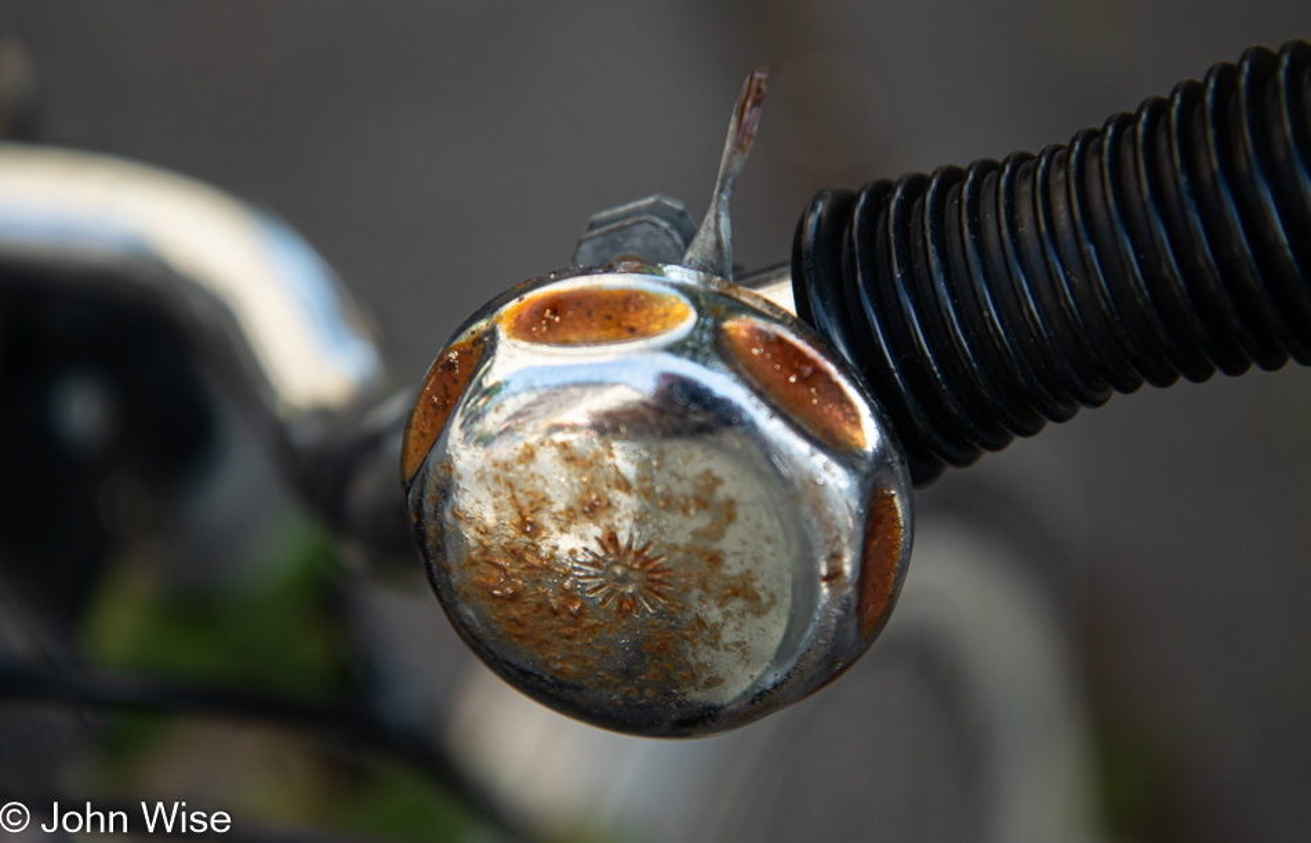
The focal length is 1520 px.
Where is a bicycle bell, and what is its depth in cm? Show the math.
Position in the image: (656, 489)
Endpoints: (518, 290), (799, 698)
Apparent size = √((799 - 518)² + (698 - 290)²) = 495 px
True size ≈ 5.4 cm
Depth = focal length × true size / apparent size = 1520 × 5.4 / 495 = 16.6 cm
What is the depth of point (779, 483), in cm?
16.2
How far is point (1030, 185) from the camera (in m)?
0.17
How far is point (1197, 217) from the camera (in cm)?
16.3
